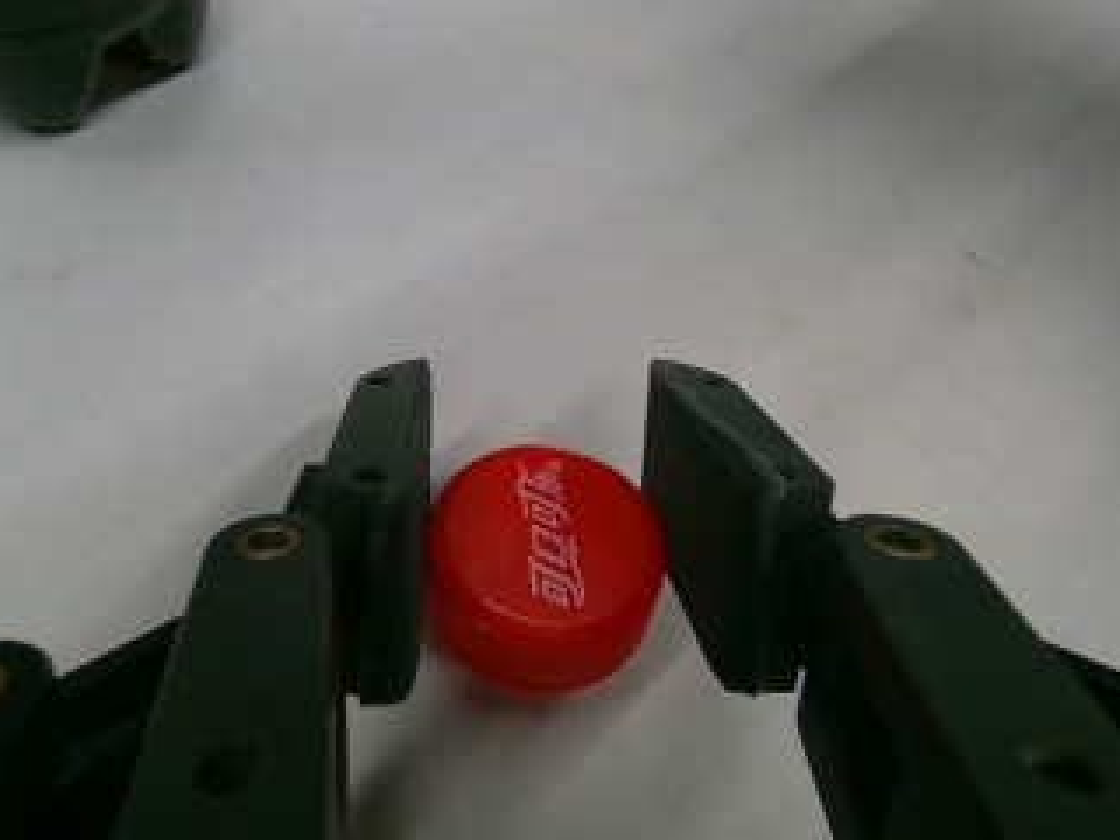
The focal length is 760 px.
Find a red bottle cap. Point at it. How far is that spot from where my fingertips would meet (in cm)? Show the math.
Where the fingertips would meet: at (554, 433), depth ≈ 11.2 cm
Red bottle cap: at (547, 565), depth ≈ 9.3 cm
Forward = object depth - fingertip depth = 9.3 - 11.2 = -1.9 cm
Right of the fingertips ≈ -0.2 cm
Down from the fingertips ≈ 1.6 cm
Straight-line distance = √(forward² + right² + down²) = √((-1.9)² + (-0.2)² + 1.6²) = 2.5 cm
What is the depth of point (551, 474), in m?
0.101
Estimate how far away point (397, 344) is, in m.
0.159
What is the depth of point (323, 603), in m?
0.066
